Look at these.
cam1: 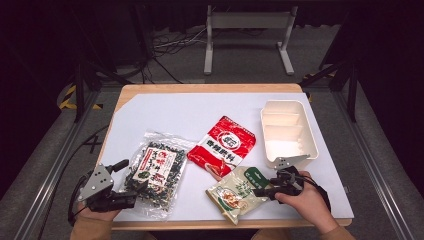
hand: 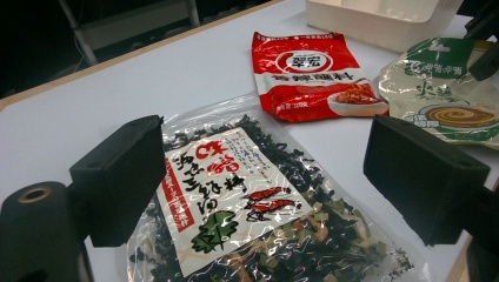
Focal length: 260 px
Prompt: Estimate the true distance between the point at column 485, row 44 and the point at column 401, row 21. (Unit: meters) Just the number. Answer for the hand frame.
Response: 0.104

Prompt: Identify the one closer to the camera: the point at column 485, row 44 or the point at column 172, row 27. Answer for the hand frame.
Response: point at column 485, row 44

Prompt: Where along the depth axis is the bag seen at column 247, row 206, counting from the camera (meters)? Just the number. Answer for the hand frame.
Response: 0.193

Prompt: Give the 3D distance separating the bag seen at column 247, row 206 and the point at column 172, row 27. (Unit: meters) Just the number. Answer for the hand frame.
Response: 1.973

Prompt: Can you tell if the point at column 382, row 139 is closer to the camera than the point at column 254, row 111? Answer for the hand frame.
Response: yes

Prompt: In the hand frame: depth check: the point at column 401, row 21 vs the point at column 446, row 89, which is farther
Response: point at column 401, row 21

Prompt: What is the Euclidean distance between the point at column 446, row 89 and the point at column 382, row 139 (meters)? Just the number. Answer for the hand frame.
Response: 0.295

